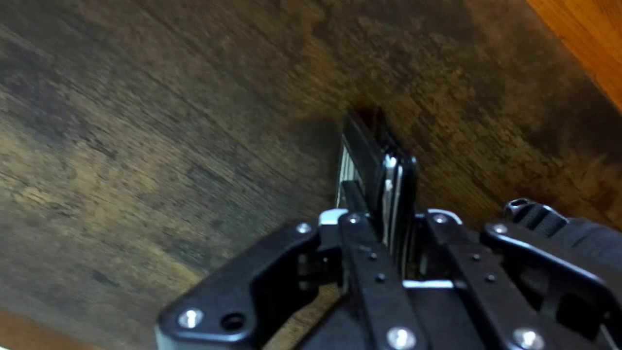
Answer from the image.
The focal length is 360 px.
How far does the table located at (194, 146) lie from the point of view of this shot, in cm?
21.0 cm

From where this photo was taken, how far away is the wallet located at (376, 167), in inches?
5.5 in

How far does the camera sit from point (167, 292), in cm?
24.8 cm

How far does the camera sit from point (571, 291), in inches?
3.9 in

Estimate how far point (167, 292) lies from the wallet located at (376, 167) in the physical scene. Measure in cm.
18.6 cm

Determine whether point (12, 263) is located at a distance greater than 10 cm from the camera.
Yes

